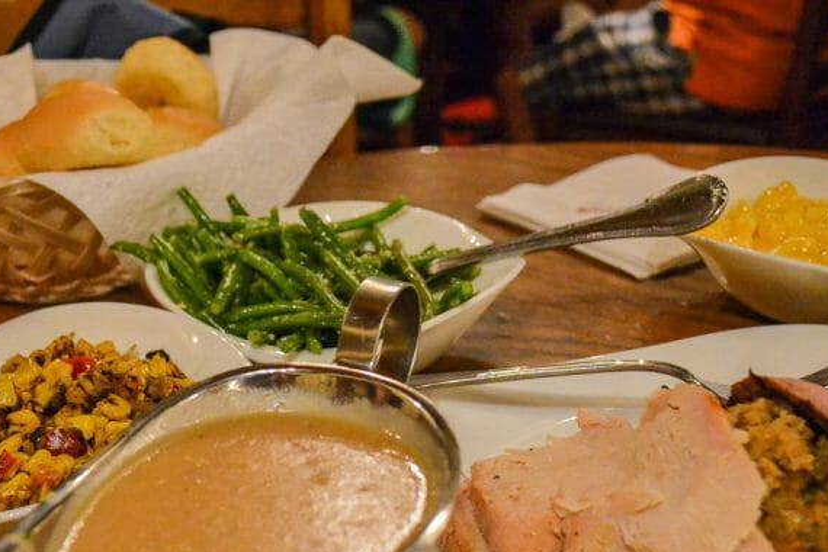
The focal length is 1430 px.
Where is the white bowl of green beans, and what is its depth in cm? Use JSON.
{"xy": [313, 273], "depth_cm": 71.2}
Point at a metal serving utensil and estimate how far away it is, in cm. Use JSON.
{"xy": [618, 224], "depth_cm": 69.2}
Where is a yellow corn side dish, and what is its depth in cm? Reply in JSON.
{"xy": [28, 424], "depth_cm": 57.7}
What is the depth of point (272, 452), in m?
0.509
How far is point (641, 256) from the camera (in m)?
0.763
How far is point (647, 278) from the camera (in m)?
0.756
